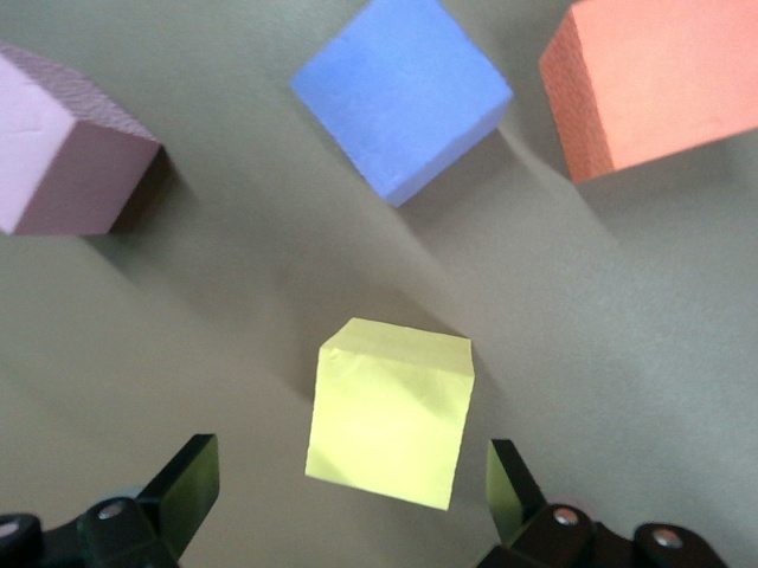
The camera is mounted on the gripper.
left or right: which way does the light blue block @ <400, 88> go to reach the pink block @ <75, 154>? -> left
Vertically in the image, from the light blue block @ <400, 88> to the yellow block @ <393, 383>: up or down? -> down
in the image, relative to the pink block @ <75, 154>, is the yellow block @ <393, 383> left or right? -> right
